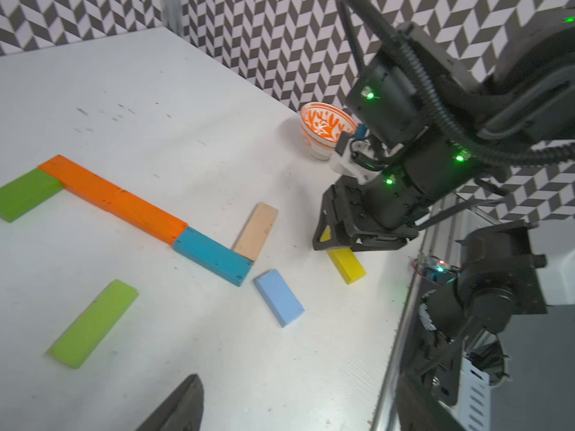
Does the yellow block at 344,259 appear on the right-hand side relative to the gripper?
Yes
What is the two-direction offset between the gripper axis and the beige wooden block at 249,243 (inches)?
The gripper should go 1.9 in to the left and 2.7 in down.
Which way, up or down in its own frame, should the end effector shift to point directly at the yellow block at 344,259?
To aim directly at the yellow block at 344,259, the end effector must shift, in its own frame, down.
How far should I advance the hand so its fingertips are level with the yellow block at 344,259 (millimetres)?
The yellow block at 344,259 is 238 mm ahead.
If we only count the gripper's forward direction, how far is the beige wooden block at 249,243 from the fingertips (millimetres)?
Around 224 mm forward.
